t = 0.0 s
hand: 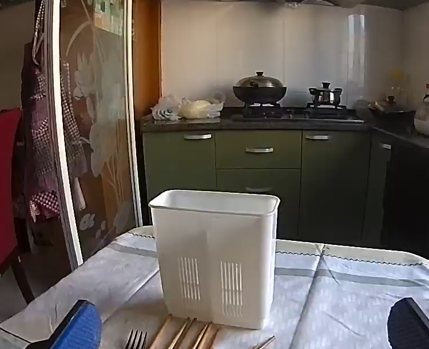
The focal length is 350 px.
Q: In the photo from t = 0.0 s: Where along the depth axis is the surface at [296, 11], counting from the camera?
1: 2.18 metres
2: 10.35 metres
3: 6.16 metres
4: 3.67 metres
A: 1
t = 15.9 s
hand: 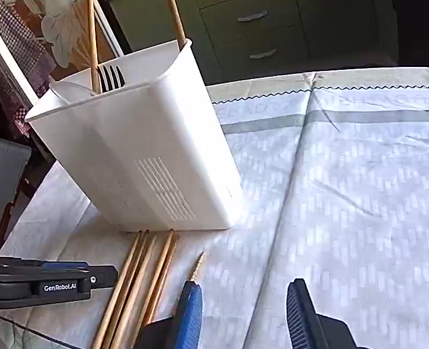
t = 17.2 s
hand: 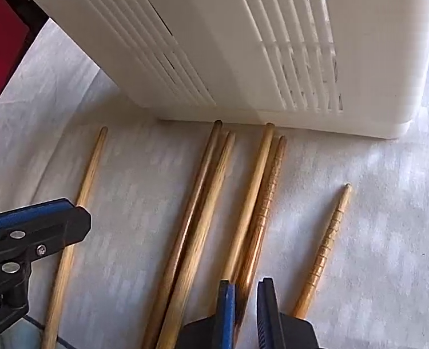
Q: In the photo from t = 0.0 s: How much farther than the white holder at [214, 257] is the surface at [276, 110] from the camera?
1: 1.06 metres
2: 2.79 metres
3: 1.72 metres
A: 3
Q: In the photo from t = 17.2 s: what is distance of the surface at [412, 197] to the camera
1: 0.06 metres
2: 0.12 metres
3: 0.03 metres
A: 2
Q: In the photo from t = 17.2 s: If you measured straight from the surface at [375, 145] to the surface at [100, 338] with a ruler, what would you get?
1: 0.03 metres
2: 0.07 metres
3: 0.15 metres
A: 3
